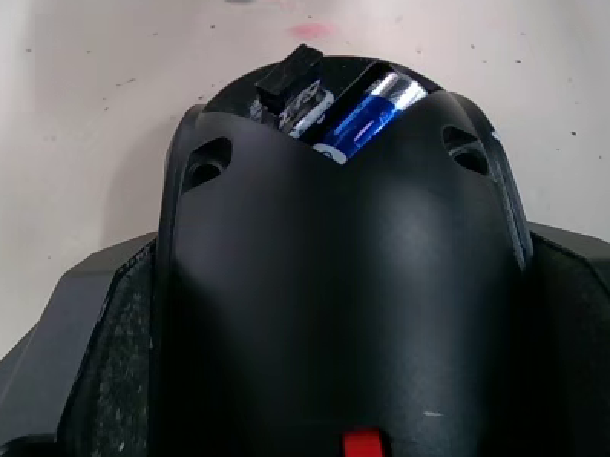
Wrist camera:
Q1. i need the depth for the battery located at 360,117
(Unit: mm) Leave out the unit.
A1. 97

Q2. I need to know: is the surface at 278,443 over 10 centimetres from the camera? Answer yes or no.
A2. no

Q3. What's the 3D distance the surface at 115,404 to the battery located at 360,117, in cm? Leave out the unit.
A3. 6

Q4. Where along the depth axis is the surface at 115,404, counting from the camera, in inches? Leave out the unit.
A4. 3

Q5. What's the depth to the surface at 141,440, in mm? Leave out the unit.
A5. 77

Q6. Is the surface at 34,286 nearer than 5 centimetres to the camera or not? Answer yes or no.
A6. no

